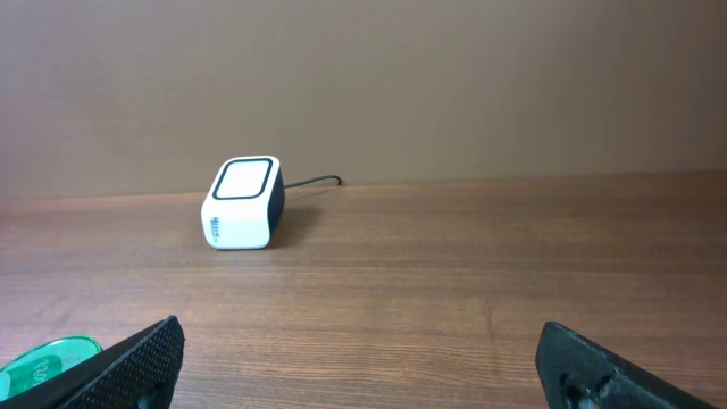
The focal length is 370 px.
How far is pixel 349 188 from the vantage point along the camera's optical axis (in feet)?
2.084

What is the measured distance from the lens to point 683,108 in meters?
0.540

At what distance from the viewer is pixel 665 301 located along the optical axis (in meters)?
0.337

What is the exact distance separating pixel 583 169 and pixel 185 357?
2.022 feet

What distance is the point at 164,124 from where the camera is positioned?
2.070ft

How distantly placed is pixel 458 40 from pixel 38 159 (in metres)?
0.779

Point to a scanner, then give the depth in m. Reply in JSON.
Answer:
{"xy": [241, 202], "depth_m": 0.473}

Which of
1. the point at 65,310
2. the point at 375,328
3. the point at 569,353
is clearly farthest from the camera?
the point at 65,310

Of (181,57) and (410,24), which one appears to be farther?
(181,57)

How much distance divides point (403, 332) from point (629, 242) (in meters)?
0.296

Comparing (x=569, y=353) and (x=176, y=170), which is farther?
(x=176, y=170)

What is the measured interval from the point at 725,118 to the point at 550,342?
0.688 m

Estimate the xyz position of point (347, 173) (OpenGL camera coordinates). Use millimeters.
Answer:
(-23, 52, -640)

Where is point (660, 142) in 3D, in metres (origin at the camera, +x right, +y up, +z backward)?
(0.465, 0.094, -0.565)

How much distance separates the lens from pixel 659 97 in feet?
1.757

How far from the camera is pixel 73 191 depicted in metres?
0.713

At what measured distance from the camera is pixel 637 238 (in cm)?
43.1

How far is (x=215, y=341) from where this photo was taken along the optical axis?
34.5cm
